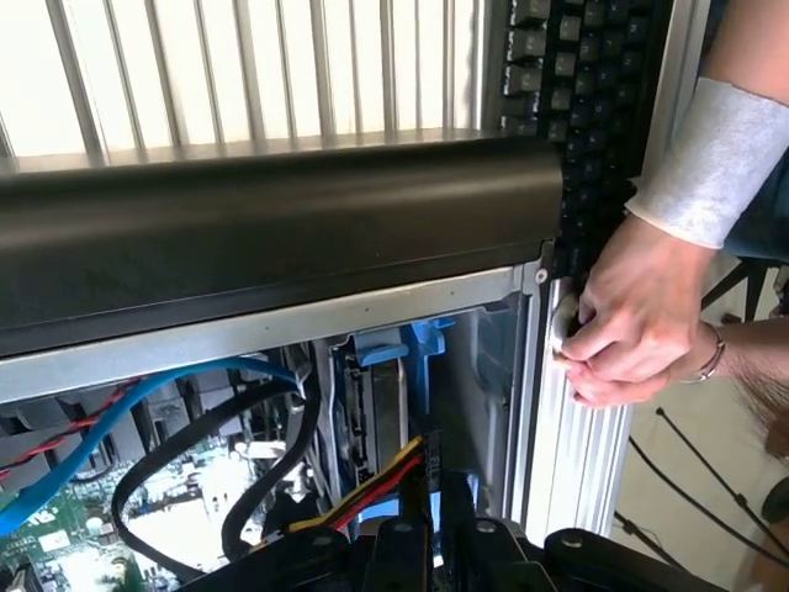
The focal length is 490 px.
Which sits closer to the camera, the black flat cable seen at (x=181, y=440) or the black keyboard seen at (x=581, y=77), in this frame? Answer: The black flat cable
